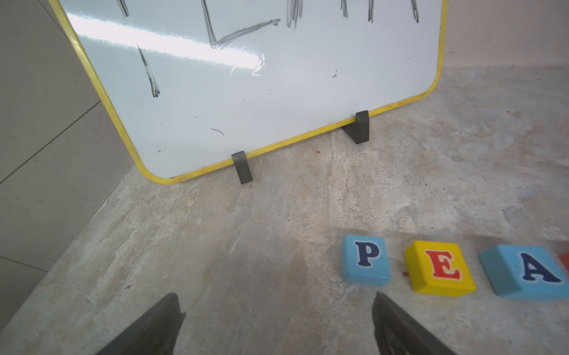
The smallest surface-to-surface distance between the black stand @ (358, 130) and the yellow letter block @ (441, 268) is 0.115 meters.
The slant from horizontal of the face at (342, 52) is 62 degrees.
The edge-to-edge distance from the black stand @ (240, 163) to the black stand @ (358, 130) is 0.120 meters.
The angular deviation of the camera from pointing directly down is 39 degrees.
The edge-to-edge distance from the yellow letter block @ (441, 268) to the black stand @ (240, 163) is 0.144 meters.
